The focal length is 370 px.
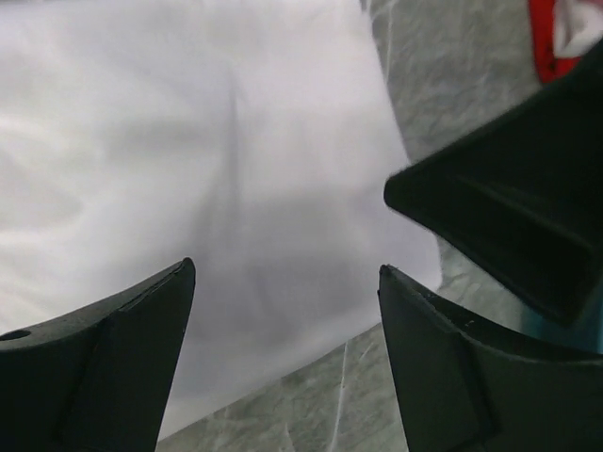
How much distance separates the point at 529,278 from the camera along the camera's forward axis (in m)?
0.111

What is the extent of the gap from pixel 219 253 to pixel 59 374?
150 mm

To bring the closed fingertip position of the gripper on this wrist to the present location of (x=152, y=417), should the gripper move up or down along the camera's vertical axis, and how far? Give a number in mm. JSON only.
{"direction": "down", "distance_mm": 39}

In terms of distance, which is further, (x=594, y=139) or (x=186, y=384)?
(x=186, y=384)

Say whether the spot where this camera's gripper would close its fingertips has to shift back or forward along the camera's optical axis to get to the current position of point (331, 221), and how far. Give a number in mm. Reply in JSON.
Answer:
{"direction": "forward", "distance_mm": 96}

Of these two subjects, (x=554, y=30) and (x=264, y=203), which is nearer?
(x=264, y=203)

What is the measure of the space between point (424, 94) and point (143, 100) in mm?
198

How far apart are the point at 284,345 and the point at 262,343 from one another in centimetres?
1.5

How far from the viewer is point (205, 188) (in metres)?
0.215

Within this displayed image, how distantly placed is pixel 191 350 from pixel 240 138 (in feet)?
0.419

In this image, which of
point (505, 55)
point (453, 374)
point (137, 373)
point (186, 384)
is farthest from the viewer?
point (505, 55)

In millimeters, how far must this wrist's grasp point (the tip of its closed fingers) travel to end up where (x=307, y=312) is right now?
99

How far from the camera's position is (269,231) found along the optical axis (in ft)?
0.757

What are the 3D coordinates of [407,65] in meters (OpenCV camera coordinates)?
(0.079, -0.121, 0.271)

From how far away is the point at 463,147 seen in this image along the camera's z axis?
0.389ft

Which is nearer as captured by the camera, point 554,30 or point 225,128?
point 225,128

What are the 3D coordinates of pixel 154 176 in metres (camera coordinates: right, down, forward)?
(-0.081, -0.029, 0.203)

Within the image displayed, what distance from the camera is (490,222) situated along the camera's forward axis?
4.73 inches

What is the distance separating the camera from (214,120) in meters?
0.216

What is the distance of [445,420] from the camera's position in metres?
0.081

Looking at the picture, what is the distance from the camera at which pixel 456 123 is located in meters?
0.291

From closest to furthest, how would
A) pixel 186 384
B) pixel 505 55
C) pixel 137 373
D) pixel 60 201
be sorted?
pixel 137 373 → pixel 60 201 → pixel 186 384 → pixel 505 55

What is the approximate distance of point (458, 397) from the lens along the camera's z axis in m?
0.074

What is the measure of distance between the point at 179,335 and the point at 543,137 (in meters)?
0.131

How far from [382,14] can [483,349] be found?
0.264m

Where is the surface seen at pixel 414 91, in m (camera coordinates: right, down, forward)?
(0.085, -0.102, 0.274)

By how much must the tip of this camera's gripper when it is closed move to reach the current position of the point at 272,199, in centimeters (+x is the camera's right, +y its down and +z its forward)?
(-1.1, -3.6, 8.2)
